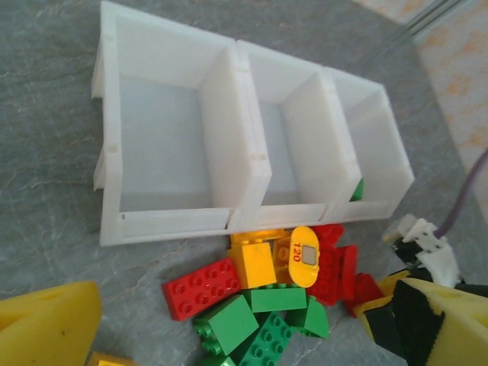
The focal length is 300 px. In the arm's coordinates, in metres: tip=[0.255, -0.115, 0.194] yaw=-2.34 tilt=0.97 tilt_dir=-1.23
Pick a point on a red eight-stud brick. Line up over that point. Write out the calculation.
Red eight-stud brick: pixel (202, 286)
Going straight down, the gripper lands at: (122, 299)
Gap right in the image ≈ 0.061 m
Gap up in the image ≈ 0.010 m
Image right, in the arm's axes = (cos(yaw), sin(yaw)) = (cos(-2.34), sin(-2.34)) = (-0.696, -0.718)
Image up, in the arm's axes = (-sin(yaw), cos(yaw)) = (0.718, -0.696)
Move = gap right × image right + gap up × image up = 0.061 × (-0.696, -0.718) + 0.010 × (0.718, -0.696) = (-0.035, -0.051) m
New position = tip + move = (0.255, -0.115) + (-0.035, -0.051) = (0.220, -0.166) m
Length of the move = √((-0.035)² + (-0.051)²) = 0.062 m
Lined up already (within 0.02 m)? 0.062 ≥ 0.02, so no
